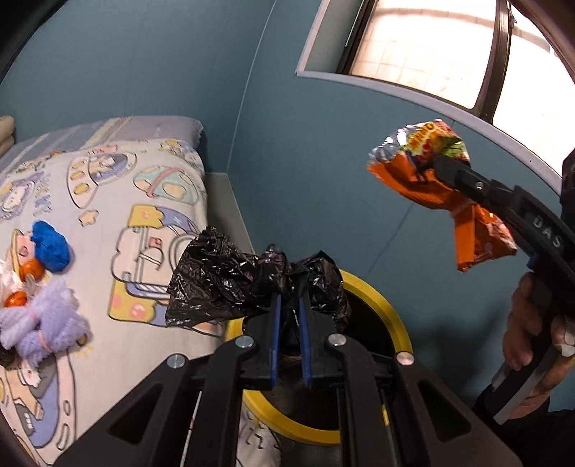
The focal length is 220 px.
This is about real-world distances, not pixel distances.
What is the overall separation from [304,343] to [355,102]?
1.834 ft

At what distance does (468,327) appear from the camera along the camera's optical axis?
24.8cm

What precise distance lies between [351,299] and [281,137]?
0.71 metres

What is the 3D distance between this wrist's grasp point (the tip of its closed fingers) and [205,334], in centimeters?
19.3

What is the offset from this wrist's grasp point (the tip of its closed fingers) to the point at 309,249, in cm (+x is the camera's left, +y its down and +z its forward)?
(-6.6, -1.9, 54.6)

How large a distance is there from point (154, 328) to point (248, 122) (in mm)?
1313

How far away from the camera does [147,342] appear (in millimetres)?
205

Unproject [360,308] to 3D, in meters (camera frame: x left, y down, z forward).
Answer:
(-0.126, 0.113, 0.360)

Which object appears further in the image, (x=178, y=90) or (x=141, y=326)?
(x=178, y=90)

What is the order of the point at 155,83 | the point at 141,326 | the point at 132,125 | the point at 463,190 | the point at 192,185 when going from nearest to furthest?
the point at 463,190 → the point at 141,326 → the point at 192,185 → the point at 132,125 → the point at 155,83

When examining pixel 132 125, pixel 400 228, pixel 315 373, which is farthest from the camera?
pixel 132 125

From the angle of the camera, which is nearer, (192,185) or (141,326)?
(141,326)

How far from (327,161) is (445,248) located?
0.39m

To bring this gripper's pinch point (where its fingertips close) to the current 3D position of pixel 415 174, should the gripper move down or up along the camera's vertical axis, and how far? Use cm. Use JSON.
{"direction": "up", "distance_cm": 8.2}

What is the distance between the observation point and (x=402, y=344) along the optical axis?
0.28 m

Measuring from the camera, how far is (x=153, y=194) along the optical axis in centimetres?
40.6

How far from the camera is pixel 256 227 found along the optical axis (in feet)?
3.59

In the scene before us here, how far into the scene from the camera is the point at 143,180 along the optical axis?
1.410 ft

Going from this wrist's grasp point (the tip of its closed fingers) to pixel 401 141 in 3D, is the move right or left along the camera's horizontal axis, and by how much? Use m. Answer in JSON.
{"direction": "right", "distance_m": 0.079}

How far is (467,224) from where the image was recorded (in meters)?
0.12

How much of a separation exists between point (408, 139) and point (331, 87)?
55.2 cm

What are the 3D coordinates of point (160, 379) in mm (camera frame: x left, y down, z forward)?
(42, 44, 53)

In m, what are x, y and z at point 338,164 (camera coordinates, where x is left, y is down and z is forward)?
(-0.129, -0.203, 0.532)

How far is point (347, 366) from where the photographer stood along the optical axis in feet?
0.20

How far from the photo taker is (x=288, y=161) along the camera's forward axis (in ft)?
2.54

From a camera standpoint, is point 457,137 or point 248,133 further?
point 248,133

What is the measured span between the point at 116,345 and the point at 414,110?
23.33 inches
